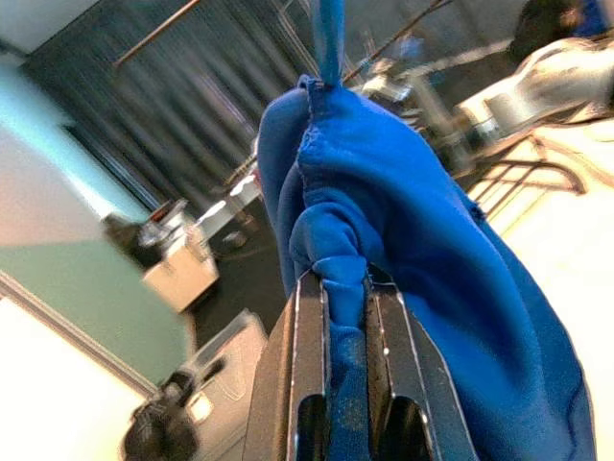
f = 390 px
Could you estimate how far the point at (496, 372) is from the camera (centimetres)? 10.4 cm
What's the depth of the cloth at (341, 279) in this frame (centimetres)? 9.0 cm
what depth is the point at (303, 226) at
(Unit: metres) 0.105 m
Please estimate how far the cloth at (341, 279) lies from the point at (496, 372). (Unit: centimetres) 5.3 cm
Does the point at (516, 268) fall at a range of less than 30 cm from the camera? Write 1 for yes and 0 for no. 1
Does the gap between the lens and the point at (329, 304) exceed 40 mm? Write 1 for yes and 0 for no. 1
